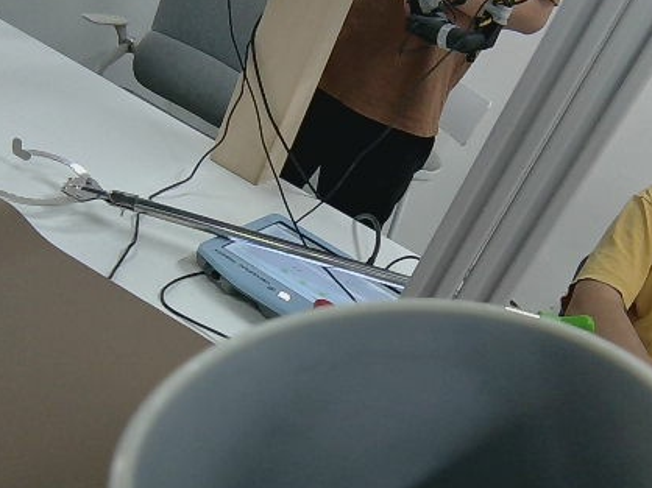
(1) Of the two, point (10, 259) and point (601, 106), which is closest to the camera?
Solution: Point (601, 106).
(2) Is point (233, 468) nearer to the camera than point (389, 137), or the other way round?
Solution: Point (233, 468).
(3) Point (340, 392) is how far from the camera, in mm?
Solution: ~139 mm.
